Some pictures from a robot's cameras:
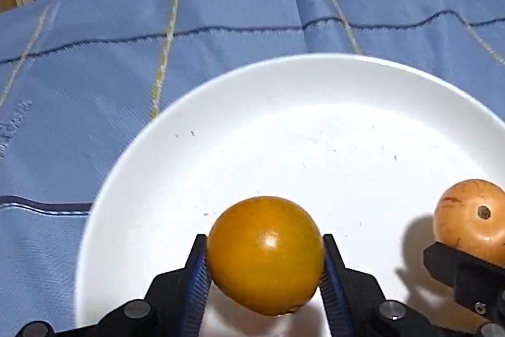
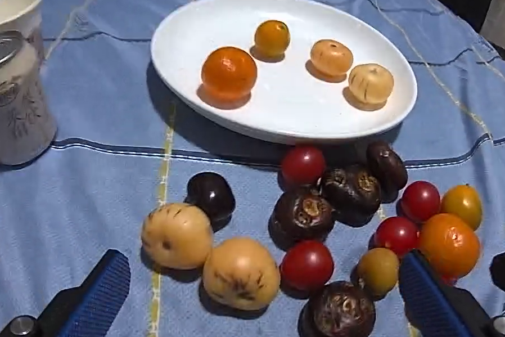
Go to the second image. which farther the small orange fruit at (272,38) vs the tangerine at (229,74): the small orange fruit
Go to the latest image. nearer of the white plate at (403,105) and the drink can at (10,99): the drink can
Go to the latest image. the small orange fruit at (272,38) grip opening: 35 mm
